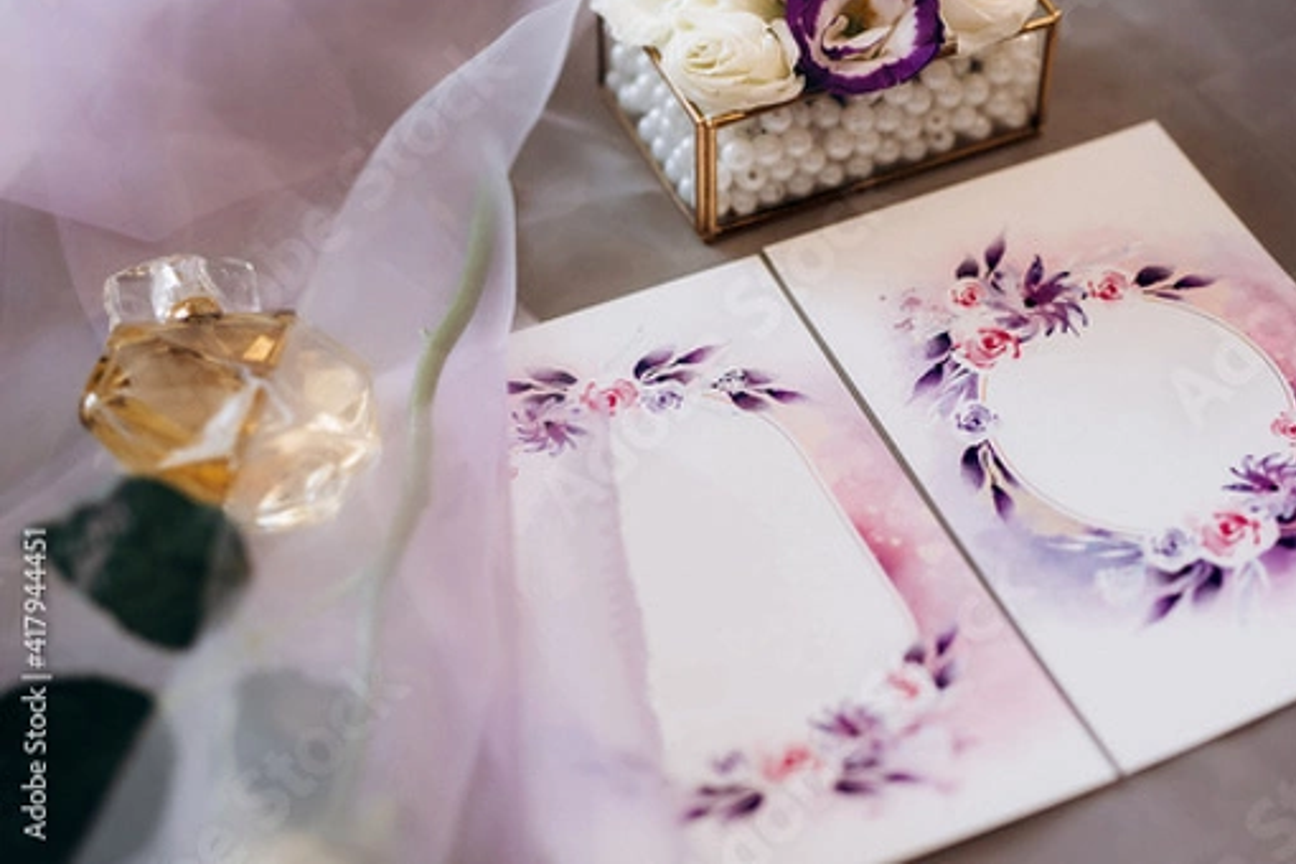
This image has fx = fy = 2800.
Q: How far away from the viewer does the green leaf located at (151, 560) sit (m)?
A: ~0.654 metres
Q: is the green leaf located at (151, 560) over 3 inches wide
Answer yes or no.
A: no
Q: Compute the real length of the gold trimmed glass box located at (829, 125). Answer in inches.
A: ~4.3 inches
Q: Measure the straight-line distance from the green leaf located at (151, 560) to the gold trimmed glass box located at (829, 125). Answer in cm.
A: ~21.2 centimetres
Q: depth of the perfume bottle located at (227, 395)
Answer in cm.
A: ~62.7 centimetres
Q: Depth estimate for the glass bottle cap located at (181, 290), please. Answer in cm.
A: ~67.0 centimetres
